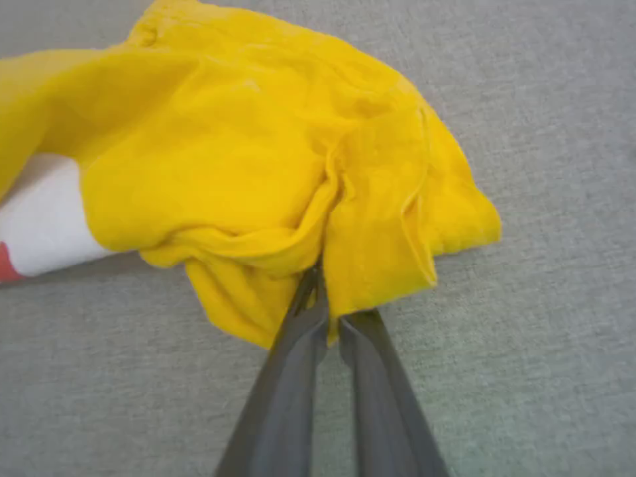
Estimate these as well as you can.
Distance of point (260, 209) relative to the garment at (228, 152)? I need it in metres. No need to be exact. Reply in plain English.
approx 0.02 m
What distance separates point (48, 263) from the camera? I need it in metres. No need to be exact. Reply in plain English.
Depth: 0.11 m.
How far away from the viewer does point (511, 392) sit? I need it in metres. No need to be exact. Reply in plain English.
About 0.09 m from the camera.
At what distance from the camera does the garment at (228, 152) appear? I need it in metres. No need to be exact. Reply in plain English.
The camera is 0.10 m from the garment at (228, 152).
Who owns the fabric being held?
Can't tell from the photo.
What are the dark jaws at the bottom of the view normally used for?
Gripping and holding things.
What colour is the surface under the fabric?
The surface is grey.
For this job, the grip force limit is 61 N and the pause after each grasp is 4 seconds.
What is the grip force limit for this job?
61 N.
